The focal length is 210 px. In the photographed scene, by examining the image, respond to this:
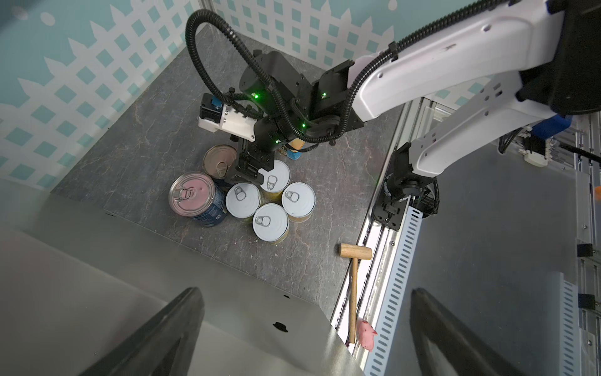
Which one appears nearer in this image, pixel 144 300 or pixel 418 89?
pixel 144 300

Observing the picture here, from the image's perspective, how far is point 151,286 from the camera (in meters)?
0.148

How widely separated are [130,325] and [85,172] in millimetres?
592

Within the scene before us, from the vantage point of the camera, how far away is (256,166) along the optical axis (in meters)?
0.372

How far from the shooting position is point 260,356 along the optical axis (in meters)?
0.127

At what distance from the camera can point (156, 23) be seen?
0.605m

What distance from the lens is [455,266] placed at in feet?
1.616

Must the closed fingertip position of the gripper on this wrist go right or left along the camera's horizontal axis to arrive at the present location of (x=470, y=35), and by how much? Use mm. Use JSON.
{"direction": "right", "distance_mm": 149}

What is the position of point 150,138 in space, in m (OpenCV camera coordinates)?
(-0.411, -0.108, 0.559)

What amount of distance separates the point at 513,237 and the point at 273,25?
2.903 ft

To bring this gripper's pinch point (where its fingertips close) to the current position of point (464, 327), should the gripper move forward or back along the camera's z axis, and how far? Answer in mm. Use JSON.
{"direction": "back", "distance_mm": 24}

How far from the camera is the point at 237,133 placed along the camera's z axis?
0.343m

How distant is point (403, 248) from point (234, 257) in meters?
0.393

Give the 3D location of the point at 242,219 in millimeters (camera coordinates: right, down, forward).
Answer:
(-133, 77, 453)

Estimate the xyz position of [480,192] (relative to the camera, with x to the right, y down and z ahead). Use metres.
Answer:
(0.469, 0.029, 0.559)

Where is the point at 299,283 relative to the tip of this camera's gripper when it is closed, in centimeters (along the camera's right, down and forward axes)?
(-1.1, 15.9, 36.8)

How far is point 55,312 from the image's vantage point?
128 millimetres

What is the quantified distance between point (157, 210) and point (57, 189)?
0.801 feet

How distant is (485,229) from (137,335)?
2.251 feet

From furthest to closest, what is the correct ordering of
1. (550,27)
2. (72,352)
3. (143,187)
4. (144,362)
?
(143,187), (550,27), (72,352), (144,362)

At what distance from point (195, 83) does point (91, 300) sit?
63.4 cm

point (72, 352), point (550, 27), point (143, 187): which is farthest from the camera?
point (143, 187)

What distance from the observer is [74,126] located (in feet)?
1.720

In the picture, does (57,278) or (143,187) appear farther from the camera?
(143,187)

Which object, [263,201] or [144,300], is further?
[263,201]

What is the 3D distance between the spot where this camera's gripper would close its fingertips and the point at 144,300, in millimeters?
110

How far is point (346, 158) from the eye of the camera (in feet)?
1.879
